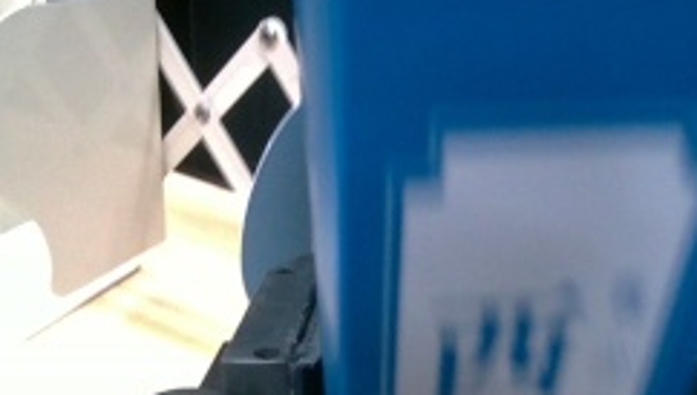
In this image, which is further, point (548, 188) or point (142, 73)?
point (142, 73)

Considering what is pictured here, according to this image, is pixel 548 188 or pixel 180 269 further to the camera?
pixel 180 269

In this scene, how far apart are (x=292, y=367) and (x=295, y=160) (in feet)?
0.430

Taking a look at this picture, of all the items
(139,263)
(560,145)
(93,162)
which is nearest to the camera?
(560,145)

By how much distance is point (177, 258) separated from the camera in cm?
38.3

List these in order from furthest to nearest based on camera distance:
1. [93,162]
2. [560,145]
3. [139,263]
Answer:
[139,263] > [93,162] > [560,145]

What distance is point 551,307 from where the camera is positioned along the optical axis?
6.8cm

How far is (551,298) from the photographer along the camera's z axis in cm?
6.8

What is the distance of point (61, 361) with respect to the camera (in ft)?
0.978

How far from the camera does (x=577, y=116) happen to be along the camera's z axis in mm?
59

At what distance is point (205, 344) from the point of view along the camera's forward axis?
0.317 m

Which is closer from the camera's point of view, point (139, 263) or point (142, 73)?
point (142, 73)

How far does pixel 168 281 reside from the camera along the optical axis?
1.186 ft

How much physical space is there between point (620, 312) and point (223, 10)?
4.585ft

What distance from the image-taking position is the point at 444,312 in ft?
0.227

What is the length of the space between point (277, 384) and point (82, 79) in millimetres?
243

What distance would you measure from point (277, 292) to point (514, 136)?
0.154 ft

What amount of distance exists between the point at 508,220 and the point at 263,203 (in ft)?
0.464

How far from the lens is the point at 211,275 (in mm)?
371

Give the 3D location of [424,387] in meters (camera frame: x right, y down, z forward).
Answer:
(0.009, 0.023, 0.074)

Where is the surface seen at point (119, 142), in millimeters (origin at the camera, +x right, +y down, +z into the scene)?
(-108, -25, 310)

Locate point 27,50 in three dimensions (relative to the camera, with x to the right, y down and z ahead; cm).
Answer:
(-12.2, -5.5, 25.4)
